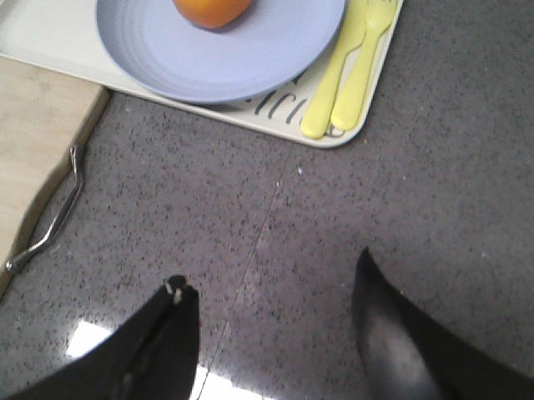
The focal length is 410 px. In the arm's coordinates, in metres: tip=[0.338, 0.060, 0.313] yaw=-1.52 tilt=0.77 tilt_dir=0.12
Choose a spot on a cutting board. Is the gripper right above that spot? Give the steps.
Cutting board: pixel (51, 110)
Where the gripper would land: (294, 341)
Error right in the image ≈ -0.200 m
Error up in the image ≈ 0.191 m
Image right, in the arm's axes = (cos(yaw), sin(yaw)) = (cos(-1.52), sin(-1.52)) = (0.051, -0.999)
Image up, in the arm's axes = (-sin(yaw), cos(yaw)) = (0.999, 0.051)
Move = error right · image right + error up · image up = -0.200 · (0.051, -0.999) + 0.191 · (0.999, 0.051) = (0.181, 0.210) m
Target = tip + move = (0.338, 0.060) + (0.181, 0.210) = (0.519, 0.270) m
Distance to move = √(0.181² + 0.210²) = 0.277 m
Lined up (within 0.02 m)? 0.277 ≥ 0.02, so no
